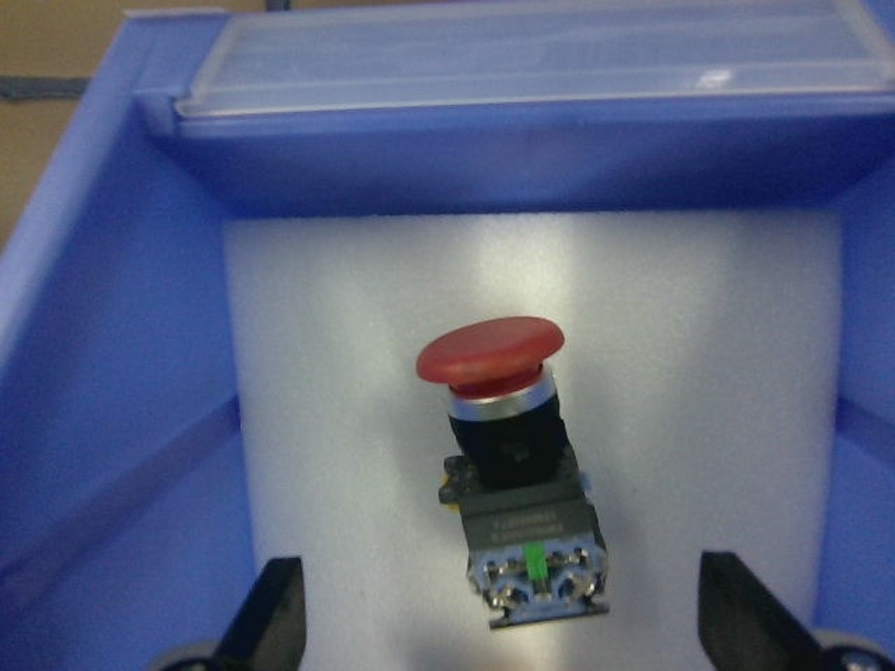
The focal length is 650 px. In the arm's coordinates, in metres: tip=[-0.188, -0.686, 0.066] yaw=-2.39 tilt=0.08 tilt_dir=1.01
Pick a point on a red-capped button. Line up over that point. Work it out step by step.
Red-capped button: pixel (509, 438)
Going straight down, the gripper lands at: (499, 537)
Gap right in the image ≈ 0.003 m
Gap up in the image ≈ 0.028 m
Image right, in the arm's axes = (cos(yaw), sin(yaw)) = (cos(-2.39), sin(-2.39)) = (-0.731, -0.683)
Image up, in the arm's axes = (-sin(yaw), cos(yaw)) = (0.683, -0.731)
Move = gap right × image right + gap up × image up = 0.003 × (-0.731, -0.683) + 0.028 × (0.683, -0.731) = (0.017, -0.023) m
Goal = tip + move = (-0.188, -0.686) + (0.017, -0.023) = (-0.171, -0.709) m
Distance to move = √(0.017² + (-0.023)²) = 0.029 m
Lined up before moving (within 0.02 m)? 0.029 ≥ 0.02, so no
